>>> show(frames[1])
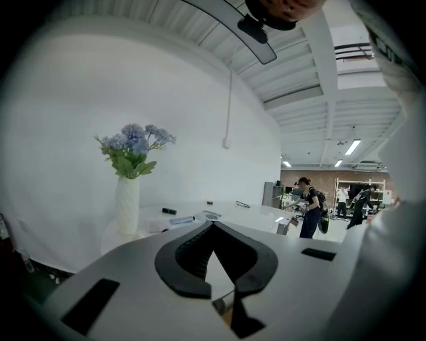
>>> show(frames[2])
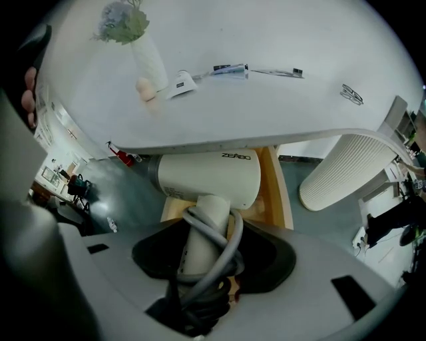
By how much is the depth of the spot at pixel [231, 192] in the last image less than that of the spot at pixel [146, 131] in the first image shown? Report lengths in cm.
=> 14.6
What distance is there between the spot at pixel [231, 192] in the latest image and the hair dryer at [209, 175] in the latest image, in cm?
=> 2.4
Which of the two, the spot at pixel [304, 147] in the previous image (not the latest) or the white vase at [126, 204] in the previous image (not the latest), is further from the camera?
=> spot at pixel [304, 147] in the previous image (not the latest)
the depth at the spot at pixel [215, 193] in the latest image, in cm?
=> 8.6
